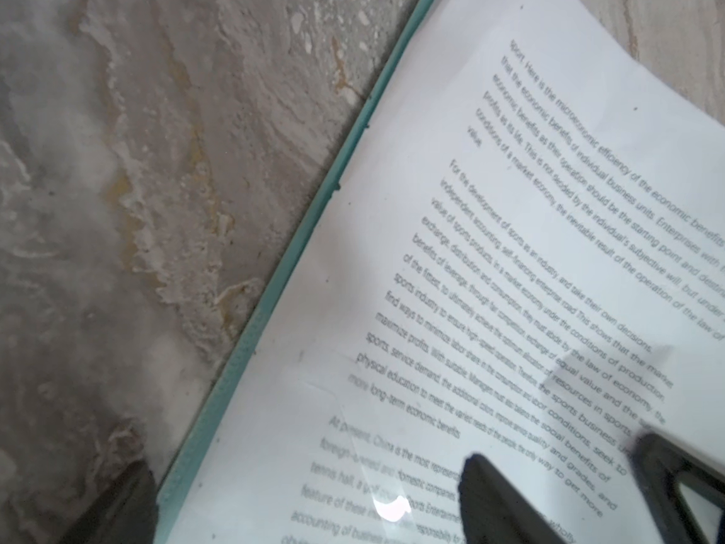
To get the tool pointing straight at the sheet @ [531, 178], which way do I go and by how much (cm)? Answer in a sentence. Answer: Aligning the claw with the sheet @ [531, 178] in the gripper frame takes 8.7 cm right and 3.5 cm up.
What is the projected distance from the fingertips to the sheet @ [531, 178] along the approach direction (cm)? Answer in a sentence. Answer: The approach-axis offset between the TCP and the sheet @ [531, 178] is 9.0 cm.
